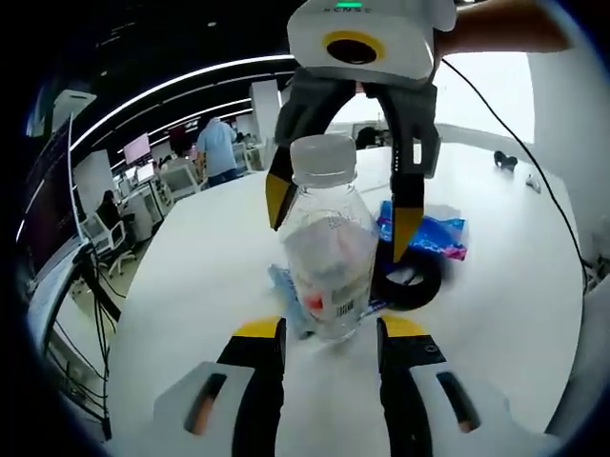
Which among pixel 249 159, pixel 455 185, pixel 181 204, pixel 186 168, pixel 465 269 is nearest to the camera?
pixel 465 269

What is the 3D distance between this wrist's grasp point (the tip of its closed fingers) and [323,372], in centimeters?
8.1

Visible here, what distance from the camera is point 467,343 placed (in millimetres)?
145

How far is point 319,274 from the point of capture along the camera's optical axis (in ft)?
0.381

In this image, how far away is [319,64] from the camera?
8.2cm

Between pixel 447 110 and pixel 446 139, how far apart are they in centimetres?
40.4

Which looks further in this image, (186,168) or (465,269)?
(186,168)

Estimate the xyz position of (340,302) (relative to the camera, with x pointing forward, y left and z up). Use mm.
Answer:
(131, -11, -46)

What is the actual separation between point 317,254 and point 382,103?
0.107 meters

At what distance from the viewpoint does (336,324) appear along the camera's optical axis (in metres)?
0.148

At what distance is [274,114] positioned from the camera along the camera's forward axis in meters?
4.869

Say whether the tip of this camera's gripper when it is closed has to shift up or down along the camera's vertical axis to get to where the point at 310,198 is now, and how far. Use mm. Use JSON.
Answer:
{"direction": "up", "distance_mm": 69}

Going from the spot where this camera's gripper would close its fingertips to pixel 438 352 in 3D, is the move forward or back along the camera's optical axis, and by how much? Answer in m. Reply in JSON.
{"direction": "back", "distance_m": 0.060}

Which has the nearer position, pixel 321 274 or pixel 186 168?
pixel 321 274

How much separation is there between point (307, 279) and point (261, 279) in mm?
177

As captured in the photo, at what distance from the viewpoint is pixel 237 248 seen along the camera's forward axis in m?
0.352

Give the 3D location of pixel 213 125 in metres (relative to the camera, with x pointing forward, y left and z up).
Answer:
(2.004, 1.428, 1.399)

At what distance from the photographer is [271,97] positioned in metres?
4.601

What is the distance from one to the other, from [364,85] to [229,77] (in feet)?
18.142

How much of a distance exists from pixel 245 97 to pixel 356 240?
21.124 feet

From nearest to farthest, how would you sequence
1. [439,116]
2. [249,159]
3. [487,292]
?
[487,292] → [439,116] → [249,159]

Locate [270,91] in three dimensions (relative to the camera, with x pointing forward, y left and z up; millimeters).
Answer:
(4511, 1550, 4051)

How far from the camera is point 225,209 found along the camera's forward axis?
0.541 m

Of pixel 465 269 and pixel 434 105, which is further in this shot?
pixel 465 269

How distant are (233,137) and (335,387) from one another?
9.341 feet

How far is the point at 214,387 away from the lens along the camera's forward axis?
0.047 meters

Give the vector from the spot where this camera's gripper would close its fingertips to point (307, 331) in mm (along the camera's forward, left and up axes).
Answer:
(66, 15, -50)
